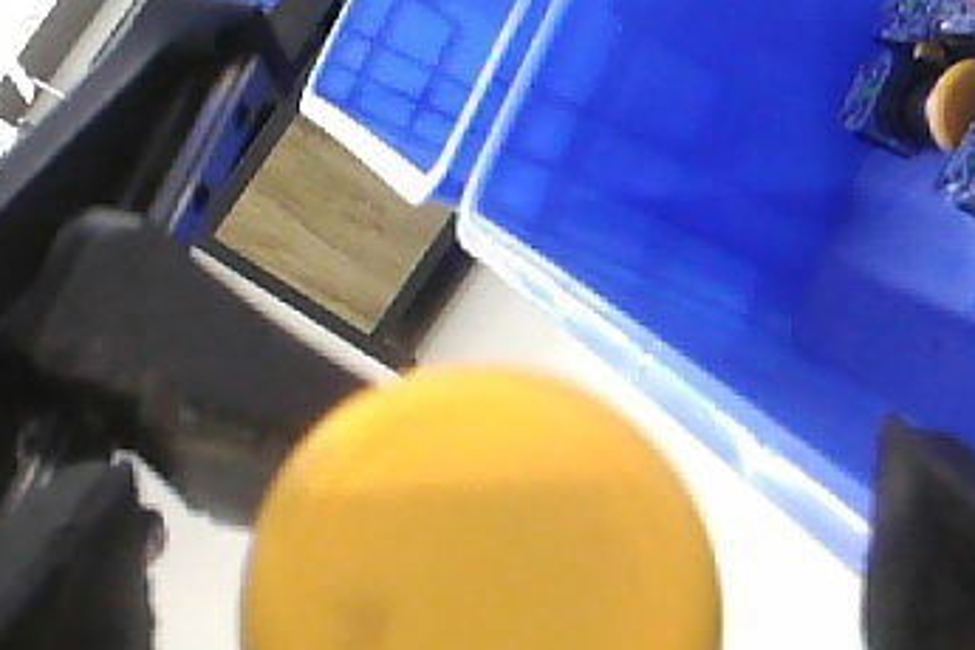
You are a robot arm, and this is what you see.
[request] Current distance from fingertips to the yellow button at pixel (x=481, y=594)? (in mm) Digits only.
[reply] 13
